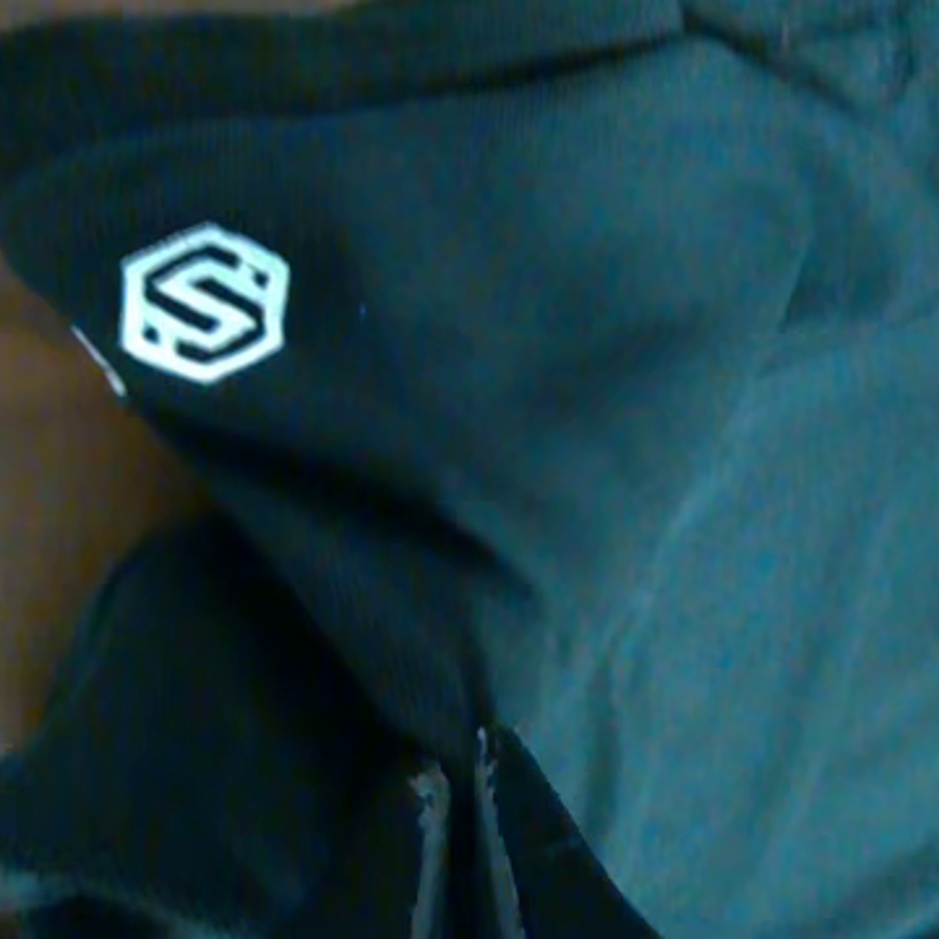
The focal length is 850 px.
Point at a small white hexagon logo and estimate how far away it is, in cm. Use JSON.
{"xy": [202, 303], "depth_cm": 11.6}
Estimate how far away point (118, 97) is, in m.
0.11
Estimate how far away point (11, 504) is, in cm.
11.9
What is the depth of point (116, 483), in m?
0.12
